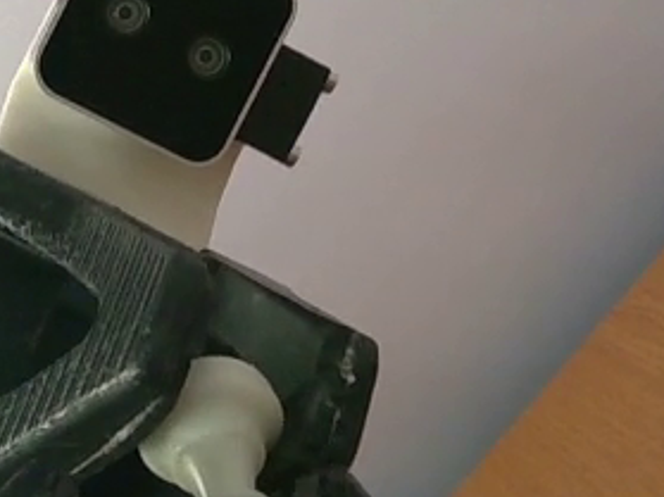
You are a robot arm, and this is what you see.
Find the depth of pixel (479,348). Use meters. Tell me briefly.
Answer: From where the picture was taken, pixel (479,348) is about 0.729 meters away.
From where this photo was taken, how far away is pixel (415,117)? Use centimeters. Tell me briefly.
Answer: The range from the camera to pixel (415,117) is 69.0 centimeters.
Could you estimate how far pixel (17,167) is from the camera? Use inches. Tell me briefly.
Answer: The depth of pixel (17,167) is 5.6 inches.
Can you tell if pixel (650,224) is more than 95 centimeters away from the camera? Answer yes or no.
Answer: No
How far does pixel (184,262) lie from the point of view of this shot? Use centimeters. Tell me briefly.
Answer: Pixel (184,262) has a depth from the camera of 9.4 centimeters.
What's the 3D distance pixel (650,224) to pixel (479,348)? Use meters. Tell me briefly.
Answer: The 3D distance between pixel (650,224) and pixel (479,348) comes to 0.157 meters.
